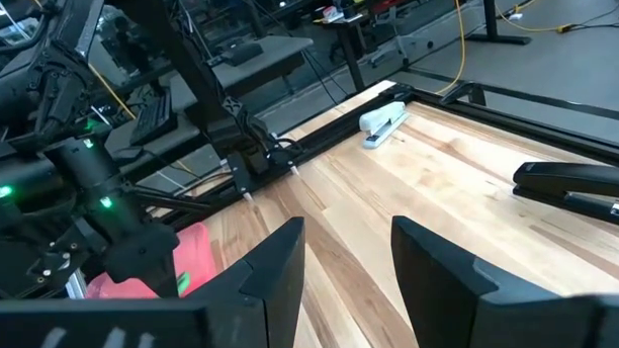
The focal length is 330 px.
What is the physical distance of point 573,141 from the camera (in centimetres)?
42.2

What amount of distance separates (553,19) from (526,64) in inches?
35.78

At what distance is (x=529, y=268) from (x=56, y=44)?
0.51m

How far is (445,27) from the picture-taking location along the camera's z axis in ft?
11.71

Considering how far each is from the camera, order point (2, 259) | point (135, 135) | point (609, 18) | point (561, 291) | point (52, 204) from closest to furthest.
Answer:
point (52, 204) < point (561, 291) < point (135, 135) < point (2, 259) < point (609, 18)

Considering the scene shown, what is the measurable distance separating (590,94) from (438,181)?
209.6cm

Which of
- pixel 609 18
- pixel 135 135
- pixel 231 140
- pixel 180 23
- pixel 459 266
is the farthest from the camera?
pixel 609 18

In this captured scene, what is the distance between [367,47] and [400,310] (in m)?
3.69

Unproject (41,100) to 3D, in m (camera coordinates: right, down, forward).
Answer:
(-0.234, -0.064, 0.292)

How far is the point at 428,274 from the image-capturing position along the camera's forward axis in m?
0.08

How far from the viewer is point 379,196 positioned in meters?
0.51

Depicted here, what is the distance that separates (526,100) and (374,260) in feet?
7.28

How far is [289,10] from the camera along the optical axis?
134.61 inches

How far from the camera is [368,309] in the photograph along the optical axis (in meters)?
0.36

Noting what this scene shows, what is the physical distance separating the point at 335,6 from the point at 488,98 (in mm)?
1373

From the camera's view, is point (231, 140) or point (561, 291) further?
point (231, 140)

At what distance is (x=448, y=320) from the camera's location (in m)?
0.07

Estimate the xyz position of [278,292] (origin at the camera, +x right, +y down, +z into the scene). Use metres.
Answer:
(-0.006, 0.024, 0.066)

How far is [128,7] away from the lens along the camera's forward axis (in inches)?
18.10

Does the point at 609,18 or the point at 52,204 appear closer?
the point at 52,204

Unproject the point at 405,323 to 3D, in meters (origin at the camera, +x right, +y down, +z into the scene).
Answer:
(0.099, 0.154, 0.334)

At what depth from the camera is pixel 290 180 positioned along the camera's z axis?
0.66 meters

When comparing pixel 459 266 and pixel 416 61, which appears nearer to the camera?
pixel 459 266
